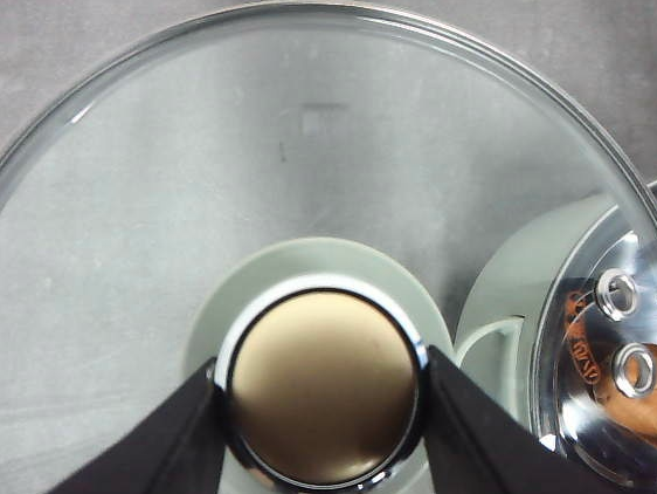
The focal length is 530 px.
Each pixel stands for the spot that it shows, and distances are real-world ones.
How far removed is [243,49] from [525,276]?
276mm

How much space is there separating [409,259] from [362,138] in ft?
0.330

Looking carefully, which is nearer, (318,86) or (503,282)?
(503,282)

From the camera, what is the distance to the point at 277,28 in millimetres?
171

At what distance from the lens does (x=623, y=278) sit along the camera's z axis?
0.862 feet

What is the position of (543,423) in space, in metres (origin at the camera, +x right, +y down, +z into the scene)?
(0.103, 0.084, 0.256)

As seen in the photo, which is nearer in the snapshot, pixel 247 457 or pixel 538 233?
pixel 247 457

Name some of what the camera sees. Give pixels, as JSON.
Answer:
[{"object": "glass lid", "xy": [294, 192]}]

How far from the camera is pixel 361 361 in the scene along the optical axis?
0.342ft

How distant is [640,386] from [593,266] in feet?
0.208

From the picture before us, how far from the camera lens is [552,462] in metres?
0.076

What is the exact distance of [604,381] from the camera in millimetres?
262

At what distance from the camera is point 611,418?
26.3 centimetres

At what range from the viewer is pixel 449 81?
42.3 centimetres

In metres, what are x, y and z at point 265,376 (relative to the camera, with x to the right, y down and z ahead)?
(-0.012, 0.025, 0.104)

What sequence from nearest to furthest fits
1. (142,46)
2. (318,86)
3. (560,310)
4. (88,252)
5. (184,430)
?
1. (184,430)
2. (142,46)
3. (560,310)
4. (88,252)
5. (318,86)

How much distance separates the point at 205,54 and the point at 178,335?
217 mm

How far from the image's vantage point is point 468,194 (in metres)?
0.410
